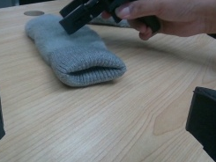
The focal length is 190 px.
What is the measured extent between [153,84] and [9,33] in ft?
0.886

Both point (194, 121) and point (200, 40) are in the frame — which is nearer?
point (194, 121)

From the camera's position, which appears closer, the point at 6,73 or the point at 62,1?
the point at 6,73

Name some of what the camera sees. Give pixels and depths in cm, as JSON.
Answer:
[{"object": "mitten", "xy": [79, 57], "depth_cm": 21.3}]

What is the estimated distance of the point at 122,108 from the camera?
8.04 inches

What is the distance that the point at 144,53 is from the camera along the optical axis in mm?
328

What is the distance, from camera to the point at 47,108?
186 mm

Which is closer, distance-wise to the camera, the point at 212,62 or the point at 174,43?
the point at 212,62

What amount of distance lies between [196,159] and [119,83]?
11.5 cm

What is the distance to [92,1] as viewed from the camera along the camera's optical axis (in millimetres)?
251

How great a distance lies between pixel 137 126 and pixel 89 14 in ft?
0.523

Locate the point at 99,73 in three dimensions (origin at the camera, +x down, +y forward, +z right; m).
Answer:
(-0.009, 0.225, -0.011)

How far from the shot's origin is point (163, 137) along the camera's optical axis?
0.180m

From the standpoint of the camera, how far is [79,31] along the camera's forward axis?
29.4 cm

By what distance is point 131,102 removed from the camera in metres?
0.215

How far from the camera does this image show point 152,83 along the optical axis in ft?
0.834

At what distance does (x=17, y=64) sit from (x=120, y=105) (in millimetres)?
149

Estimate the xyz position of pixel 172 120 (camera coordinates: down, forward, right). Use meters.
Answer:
(0.039, 0.201, 0.063)
